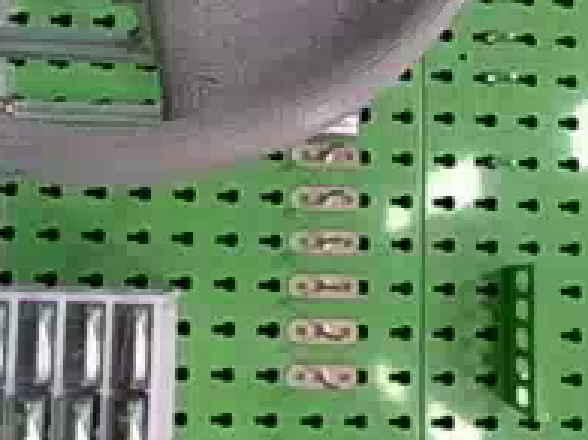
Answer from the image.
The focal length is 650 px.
<question>Not the pixel distance, the real one: how far is the spot at pixel column 203, row 387 from the spot at pixel column 477, row 320?
Options: 533 mm | 192 mm | 320 mm | 115 mm</question>
<answer>320 mm</answer>
<question>I wonder if the spot at pixel column 230, row 272 is further away from the camera than the spot at pixel column 203, row 7.
Options: Yes | No</question>
<answer>Yes</answer>
<question>depth from camera for the spot at pixel column 441, row 76
Options: 781 mm | 1264 mm | 2046 mm</question>
<answer>781 mm</answer>
<question>depth from camera for the spot at pixel column 393, row 179
Options: 1557 mm | 368 mm | 757 mm</question>
<answer>757 mm</answer>
<question>Between the spot at pixel column 230, row 272 and the spot at pixel column 538, row 342, what's the distance?
Options: 560 mm | 337 mm</question>
<answer>337 mm</answer>
<question>The spot at pixel column 393, row 179 and the spot at pixel column 441, row 76: distance?
Options: 140 mm | 87 mm</question>
<answer>140 mm</answer>
<question>What's the camera's distance to the spot at pixel column 538, row 342?
Options: 300 mm | 198 mm | 455 mm | 691 mm</question>
<answer>691 mm</answer>
